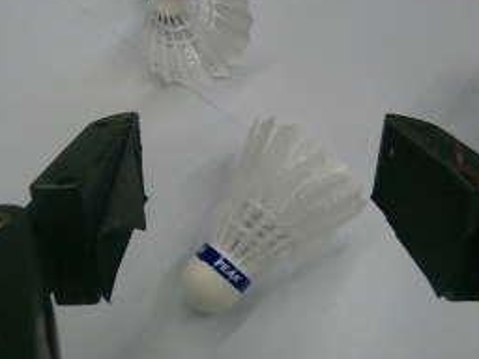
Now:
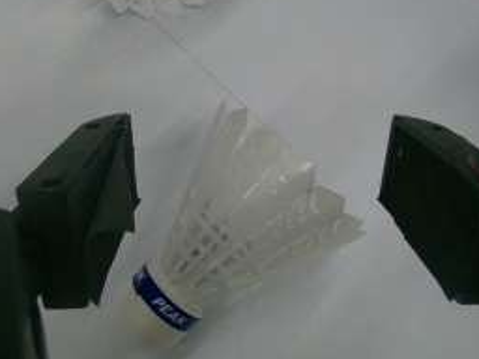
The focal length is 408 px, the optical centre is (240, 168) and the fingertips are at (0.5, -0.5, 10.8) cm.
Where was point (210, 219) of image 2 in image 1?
[254, 196]
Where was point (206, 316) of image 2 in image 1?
[255, 287]
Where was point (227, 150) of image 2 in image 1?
[261, 146]
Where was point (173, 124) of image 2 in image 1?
[212, 156]
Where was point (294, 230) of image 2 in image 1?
[316, 193]
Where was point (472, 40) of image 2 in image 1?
[430, 91]
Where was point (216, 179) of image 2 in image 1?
[254, 168]
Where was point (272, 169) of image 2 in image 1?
[296, 149]
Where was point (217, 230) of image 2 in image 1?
[260, 202]
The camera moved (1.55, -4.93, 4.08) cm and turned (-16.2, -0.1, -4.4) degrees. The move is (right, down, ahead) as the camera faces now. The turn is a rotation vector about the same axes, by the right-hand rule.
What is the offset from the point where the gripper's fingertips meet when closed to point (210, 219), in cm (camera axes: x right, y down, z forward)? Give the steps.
Match in image 1: (254, 196)
Lens distortion: small
Corrected for the turn = (254, 196) rotated by (16.2, 0.1, 4.4) degrees = (257, 80)
Parallax in y = 80 - 219 = -139 px
Pixels from centre = 80 - 168 = -88 px
Depth = (focal length × move down - pixels from centre × move ahead) / parallax = (408 × (-4.93) - (-88) × 4.08) / (-139) = (-2011.44 - (-359.04)) / (-139) = -1652.4 / (-139) = 11.9 cm
Right of the camera = (x - centre x) × depth / focal length = (210 - 240) × 11.9 / 408 = -0.9 cm
Down from the camera = (y - centre y) × depth / focal length = (219 - 168) × 11.9 / 408 = 1.5 cm
From the fingertips = (right, down, depth) - fingertips = (-0.9, 1.5, 11.9) - (0.5, -0.5, 10.8) = (-1.4, 2.0, 1.1) cm
Between the fingers? no
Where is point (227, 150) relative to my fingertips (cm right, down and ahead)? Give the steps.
Match in image 1: (261, 146)
Lens distortion: small
Corrected for the turn = (261, 146) rotated by (16.2, 0.1, 4.4) degrees = (269, 27)
Parallax in y = 27 - 150 = -123 px
Pixels from centre = 27 - 168 = -141 px
Depth = (focal length × move down - pixels from centre × move ahead) / parallax = (408 × (-4.93) - (-141) × 4.08) / (-123) = (-2011.44 - (-575.28)) / (-123) = -1436.16 / (-123) = 11.7 cm
Right of the camera = (x - centre x) × depth / focal length = (227 - 240) × 11.7 / 408 = -0.4 cm
Down from the camera = (y - centre y) × depth / focal length = (150 - 168) × 11.7 / 408 = -0.5 cm
From the fingertips = (right, down, depth) - fingertips = (-0.4, -0.5, 11.7) - (0.5, -0.5, 10.8) = (-0.9, 0.0, 0.9) cm
Between the fingers? maybe
